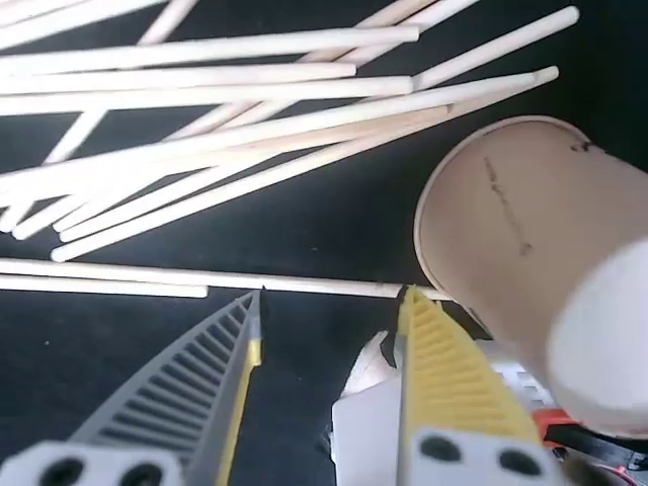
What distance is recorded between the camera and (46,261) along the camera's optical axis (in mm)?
192

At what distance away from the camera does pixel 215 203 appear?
0.180 m

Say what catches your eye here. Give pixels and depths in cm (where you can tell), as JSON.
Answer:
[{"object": "loose paper cup", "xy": [517, 222]}, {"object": "single chopstick", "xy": [153, 278], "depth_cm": 19.4}]

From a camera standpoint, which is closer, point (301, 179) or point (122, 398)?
point (122, 398)

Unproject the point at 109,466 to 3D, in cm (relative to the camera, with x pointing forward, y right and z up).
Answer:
(7.0, -3.1, -3.5)

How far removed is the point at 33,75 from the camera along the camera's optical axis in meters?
0.163

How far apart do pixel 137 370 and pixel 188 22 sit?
149 mm

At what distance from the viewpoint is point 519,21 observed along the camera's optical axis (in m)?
0.156

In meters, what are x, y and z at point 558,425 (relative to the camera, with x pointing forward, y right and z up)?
(0.208, 0.110, -0.085)

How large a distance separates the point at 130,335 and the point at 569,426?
0.200 metres

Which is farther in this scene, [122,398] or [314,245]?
[314,245]

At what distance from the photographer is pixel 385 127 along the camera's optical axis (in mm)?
168

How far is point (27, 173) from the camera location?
17.7 centimetres

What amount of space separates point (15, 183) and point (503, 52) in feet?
0.610

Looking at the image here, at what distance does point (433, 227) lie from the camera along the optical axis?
17.0 centimetres

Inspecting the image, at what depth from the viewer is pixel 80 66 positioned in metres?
0.161

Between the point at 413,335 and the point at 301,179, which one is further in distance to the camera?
the point at 301,179

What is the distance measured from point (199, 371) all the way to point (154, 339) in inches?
4.62
